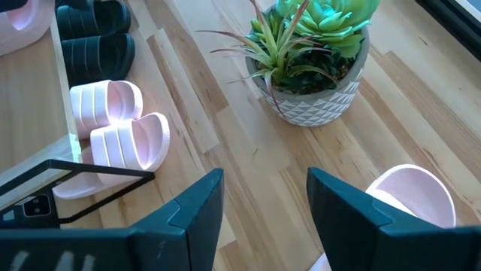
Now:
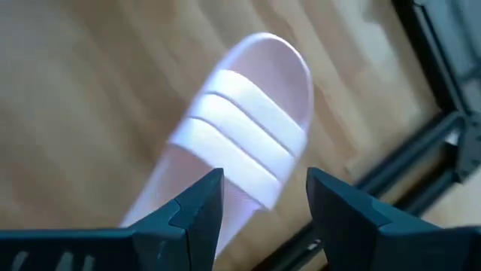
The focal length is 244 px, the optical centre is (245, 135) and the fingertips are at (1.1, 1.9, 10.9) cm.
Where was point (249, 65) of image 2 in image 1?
[392, 186]
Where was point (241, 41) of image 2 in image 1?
[388, 170]
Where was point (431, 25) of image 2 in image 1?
out of view
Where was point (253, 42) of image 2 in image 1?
[395, 171]
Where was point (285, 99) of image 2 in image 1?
[429, 210]
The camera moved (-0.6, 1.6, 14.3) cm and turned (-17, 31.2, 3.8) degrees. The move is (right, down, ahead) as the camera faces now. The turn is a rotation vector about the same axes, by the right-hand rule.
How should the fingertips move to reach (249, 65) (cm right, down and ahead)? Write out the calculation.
Match in image 1: (392, 186)
Lens distortion: small
Without the rotation = (392, 186) rotated by (17, -31.2, -3.8) degrees = (243, 105)
Parallax in y = 105 − 65 = 40 px
Pixels from centre = 105 − 135 = -30 px
Depth = (focal length × move down − pixels from centre × move ahead) / parallax = (244 × 1.6 − (-30) × 14.3) / 40 = (390.4 − (-429)) / 40 = 819.4 / 40 = 20.5 cm
Right of the camera = (x − centre x) × depth / focal length = (249 − 245) × 20.5 / 244 = 0.3 cm
Down from the camera = (y − centre y) × depth / focal length = (65 − 135) × 20.5 / 244 = -5.9 cm
From the fingertips = (right, down, depth) − fingertips = (0.3, -5.9, 20.5) − (1.1, 1.9, 10.9) = (-0.8, -7.8, 9.6) cm
Would closing now pinch that exact spot? no
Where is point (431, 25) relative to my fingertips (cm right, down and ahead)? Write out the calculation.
Match in image 1: out of view, so can't triangulate
Estimated depth ≈ 25.2 cm
Right of the camera ≈ 19.5 cm
Down from the camera ≈ -11.6 cm
From the fingertips = (right, down, depth) − fingertips = (19.5, -11.6, 25.2) − (1.1, 1.9, 10.9) = (18.4, -13.5, 14.3) cm
Would closing now pinch that exact spot? no
